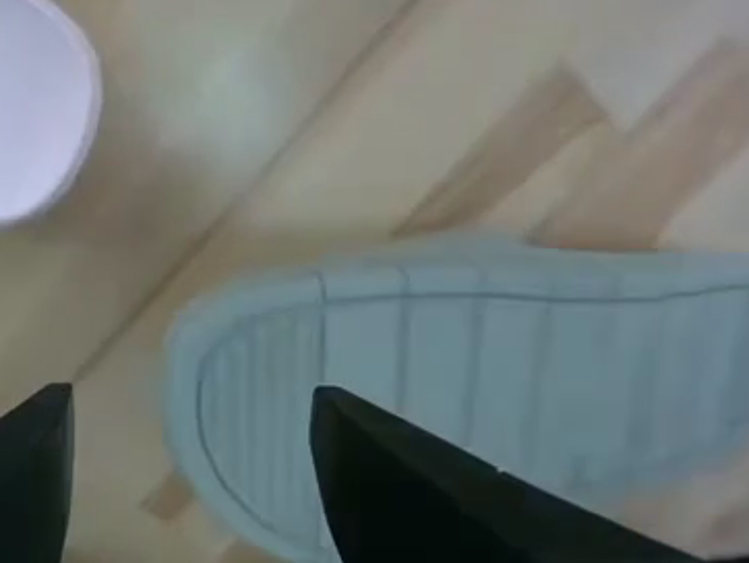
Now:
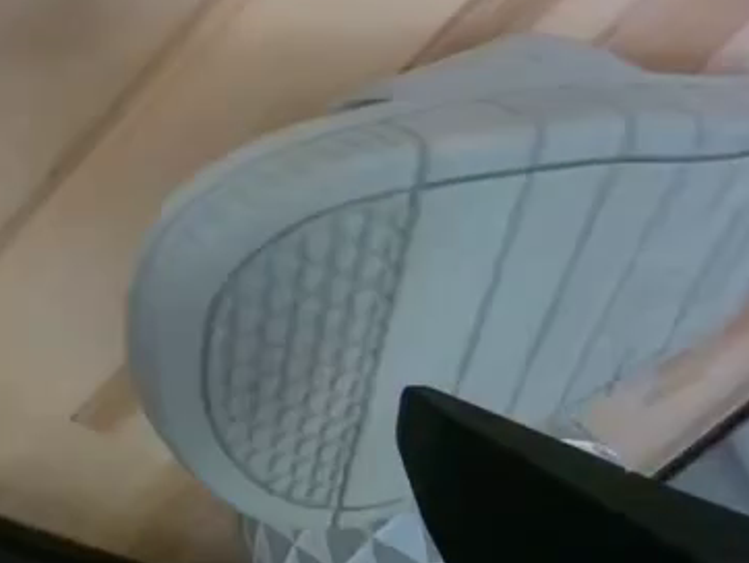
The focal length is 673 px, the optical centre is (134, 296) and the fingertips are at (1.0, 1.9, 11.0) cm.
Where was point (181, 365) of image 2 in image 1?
[184, 410]
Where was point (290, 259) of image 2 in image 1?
[246, 347]
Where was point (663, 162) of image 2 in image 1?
[526, 300]
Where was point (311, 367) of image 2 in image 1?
[271, 421]
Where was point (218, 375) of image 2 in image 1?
[207, 420]
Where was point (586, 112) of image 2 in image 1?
[446, 266]
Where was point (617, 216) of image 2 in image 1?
[500, 336]
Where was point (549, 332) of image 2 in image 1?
[468, 423]
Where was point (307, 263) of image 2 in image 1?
[258, 350]
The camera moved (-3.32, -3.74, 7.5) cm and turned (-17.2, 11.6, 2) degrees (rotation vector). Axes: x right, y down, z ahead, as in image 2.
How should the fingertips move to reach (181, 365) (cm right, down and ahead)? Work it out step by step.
Same point in image 1: (184, 410)
Lens distortion: small
Corrected for the turn = (184, 410) rotated by (17.2, -11.6, -2) degrees = (47, 206)
Shift in y = 206 - 365 = -159 px
Pixels from centre = 206 - 296 = -90 px
Depth = (focal length × move down - pixels from centre × move ahead) / shift = (673 × (-3.74) - (-90) × 7.5) / (-159) = (-2517.02 - (-675)) / (-159) = -1842.02 / (-159) = 11.6 cm
Right of the camera = (x - centre x) × depth / focal length = (181 - 134) × 11.6 / 673 = 0.8 cm
Down from the camera = (y - centre y) × depth / focal length = (365 - 296) × 11.6 / 673 = 1.2 cm
Offset = (right, down, depth) - fingertips = (0.8, 1.2, 11.6) - (1.0, 1.9, 11.0) = (-0.2, -0.7, 0.6) cm
Between the fingers? maybe
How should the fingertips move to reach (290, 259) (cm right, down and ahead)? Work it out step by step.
Same point in image 1: (246, 347)
Lens distortion: small
Corrected for the turn = (246, 347) rotated by (17.2, -11.6, -2) degrees = (107, 141)
Shift in x = 107 - 290 = -183 px
Pixels from centre = 107 - 134 = -27 px
Depth = (focal length × move right - pixels from centre × move ahead) / shift = (673 × (-3.32) - (-27) × 7.5) / (-183) = (-2234.36 - (-202.5)) / (-183) = -2031.86 / (-183) = 11.1 cm
Right of the camera = (x - centre x) × depth / focal length = (290 - 134) × 11.1 / 673 = 2.6 cm
Down from the camera = (y - centre y) × depth / focal length = (259 - 296) × 11.1 / 673 = -0.6 cm
Offset = (right, down, depth) - fingertips = (2.6, -0.6, 11.1) - (1.0, 1.9, 11.0) = (1.6, -2.5, 0.1) cm
Between the fingers? no
